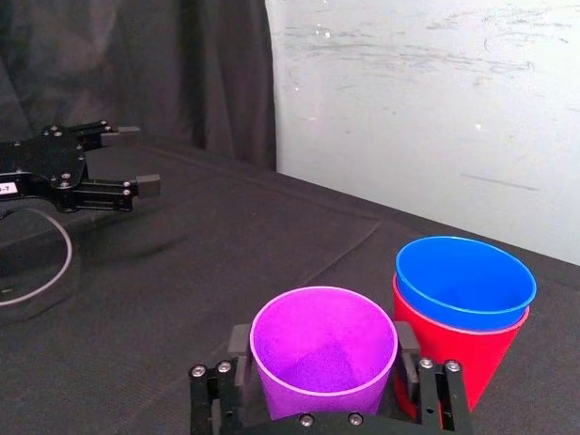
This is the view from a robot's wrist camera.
is the camera less than 8 cm away from the purple cup at (321, 353)
Format: JSON
=> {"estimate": false}
Estimate how far the blue cup at (463, 278) lies from the purple cup at (321, 353) in the physical scene. Report lengths in centimetres. Format: JSON
=> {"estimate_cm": 9.5}
What's the camera's distance to the blue cup at (463, 278) (centimetres)? Format: JSON
=> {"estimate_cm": 21.4}
please estimate depth for the surface at (560, 403)
Report lengths in centimetres. Format: JSON
=> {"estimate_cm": 21.3}
From the camera's point of view, is the surface at (338, 385) more than 30 cm away? Format: JSON
=> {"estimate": false}
Estimate how far the surface at (349, 63) lies from the surface at (404, 369) in the physical scene. Report lengths in centimetres. Format: JSON
=> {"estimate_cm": 68.7}
